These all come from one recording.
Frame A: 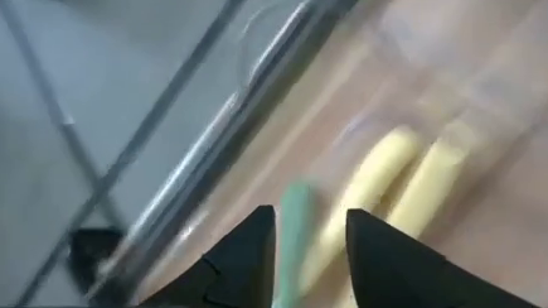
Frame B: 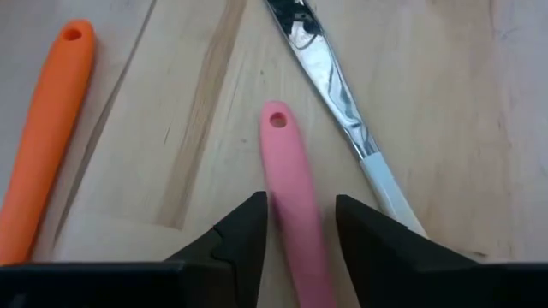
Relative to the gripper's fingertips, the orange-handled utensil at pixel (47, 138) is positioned 9.2 centimetres to the left, 2.8 centimetres up and 0.2 centimetres back.
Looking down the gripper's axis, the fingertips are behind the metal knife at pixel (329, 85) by 2.6 centimetres.
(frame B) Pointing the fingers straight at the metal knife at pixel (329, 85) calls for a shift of 1.3 centimetres to the right and 4.3 centimetres up.
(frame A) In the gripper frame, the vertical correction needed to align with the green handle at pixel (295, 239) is 7.9 centimetres down.
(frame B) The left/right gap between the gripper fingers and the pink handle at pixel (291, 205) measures 0.5 centimetres to the left.
